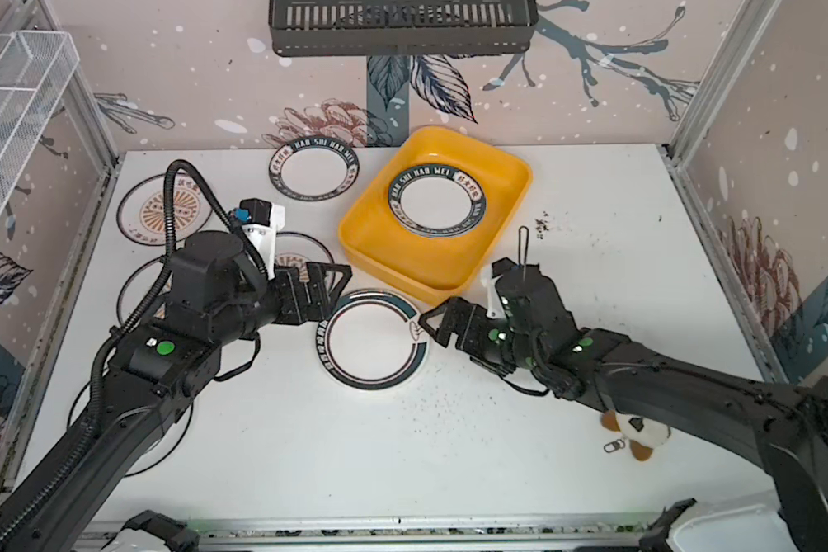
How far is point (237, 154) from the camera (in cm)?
125.2
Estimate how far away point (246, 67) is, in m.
1.121
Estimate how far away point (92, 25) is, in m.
1.052
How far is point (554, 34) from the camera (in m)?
1.073
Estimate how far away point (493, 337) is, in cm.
75.9
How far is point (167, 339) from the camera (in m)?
0.570
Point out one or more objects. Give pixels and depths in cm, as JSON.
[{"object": "black hanging wire basket", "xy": [488, 11], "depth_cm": 95.2}]
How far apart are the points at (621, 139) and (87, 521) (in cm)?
114.4
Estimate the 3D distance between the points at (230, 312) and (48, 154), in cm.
64.9
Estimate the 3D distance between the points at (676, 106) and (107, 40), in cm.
109.3
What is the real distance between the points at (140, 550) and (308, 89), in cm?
80.1
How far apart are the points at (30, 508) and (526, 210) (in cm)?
89.5
